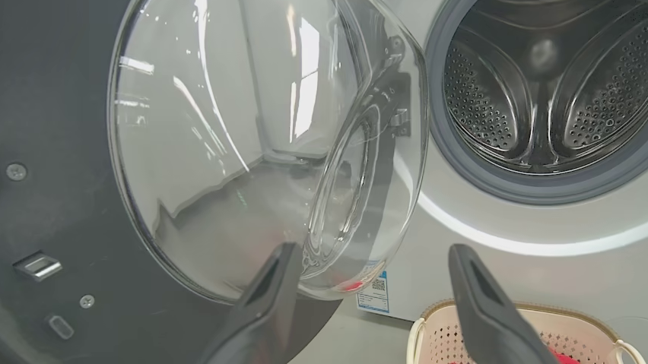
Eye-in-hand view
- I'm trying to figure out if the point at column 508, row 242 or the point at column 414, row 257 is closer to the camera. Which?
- The point at column 508, row 242
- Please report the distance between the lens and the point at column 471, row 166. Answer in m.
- Roughly 0.485m
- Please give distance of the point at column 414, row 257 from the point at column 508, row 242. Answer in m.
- Roughly 0.147m
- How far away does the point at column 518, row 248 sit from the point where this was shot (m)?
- Roughly 0.478m
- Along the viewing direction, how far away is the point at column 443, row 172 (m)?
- Roughly 0.511m
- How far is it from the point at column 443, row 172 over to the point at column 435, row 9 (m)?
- Roughly 0.206m
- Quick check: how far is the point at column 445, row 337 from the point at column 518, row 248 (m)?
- Roughly 0.164m
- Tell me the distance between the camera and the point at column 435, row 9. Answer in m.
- Roughly 0.451m
